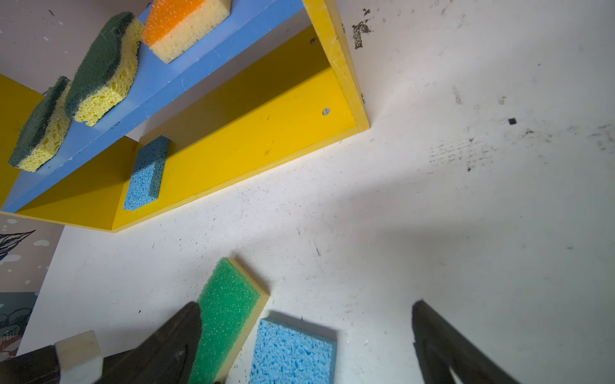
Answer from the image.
1. With pixel x growing to the right, is the gripper's x-coordinate larger or smaller than the orange sponge at [180, 20]'s in the camera image?
Larger
2. To slide the blue sponge at [293, 355] horizontally in the image until it touches the orange sponge at [180, 20], which way does the blue sponge at [293, 355] move, left or right?
Left
3. Zoomed in at the top of this image and scrolling down, which of the orange sponge at [180, 20] or the blue sponge at [293, 355] comes into view first?
The orange sponge
